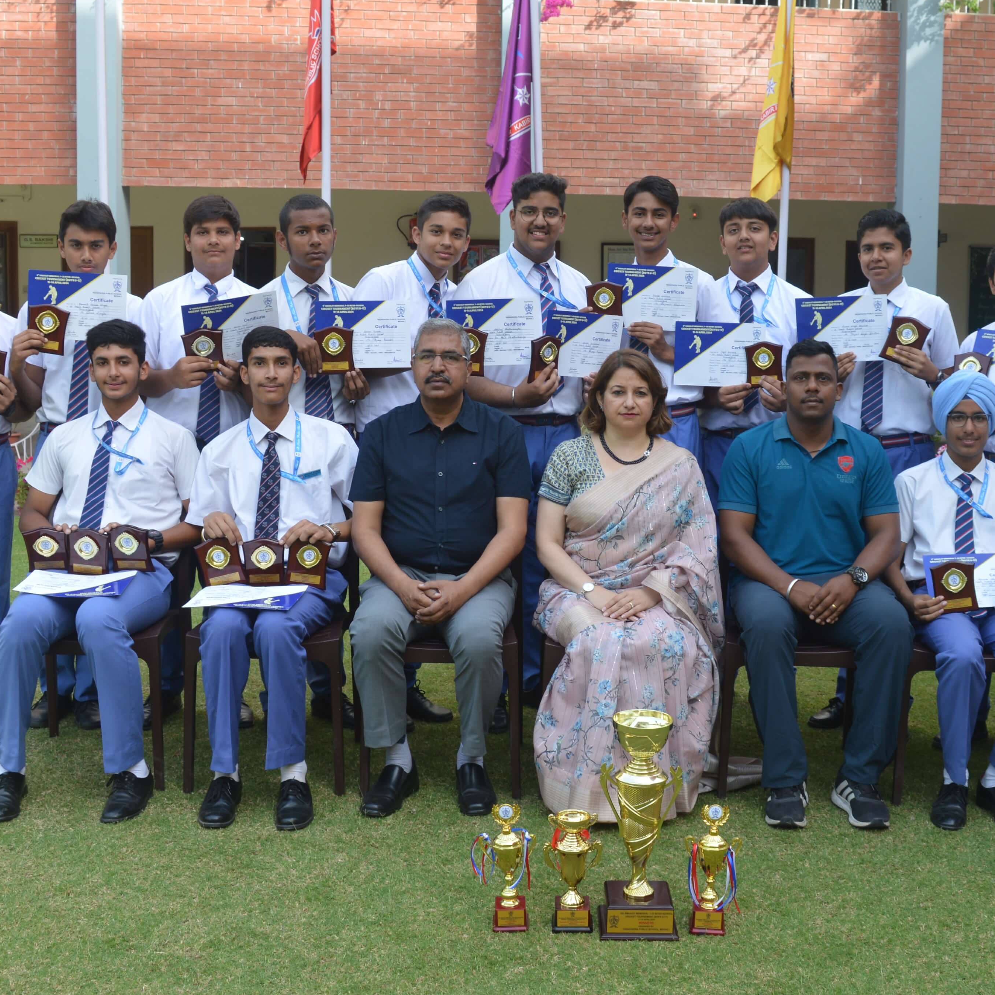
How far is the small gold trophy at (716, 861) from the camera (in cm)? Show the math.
Edges: (713, 803), (711, 935)
Actual size ≈ 35.2 cm
Apparent size = √((713 - 711)² + (935 - 803)²) = 132 px
Focal length ≈ 1310 px
Distance from the camera = focal length · actual size / apparent size = 1310 · 35.2 / 132 = 349.3 cm
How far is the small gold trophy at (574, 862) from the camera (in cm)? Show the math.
Edges: (574, 809), (571, 932)
Actual size ≈ 32.3 cm
Apparent size = √((574 - 571)² + (932 - 809)²) = 123 px
Distance from the camera = focal length · actual size / apparent size = 1310 · 32.3 / 123 = 344.0 cm
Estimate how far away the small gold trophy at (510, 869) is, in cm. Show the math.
Edges: (504, 804), (497, 932)
Actual size ≈ 34.1 cm
Apparent size = √((504 - 497)² + (932 - 804)²) = 128 px
Distance from the camera = focal length · actual size / apparent size = 1310 · 34.1 / 128 = 349.0 cm
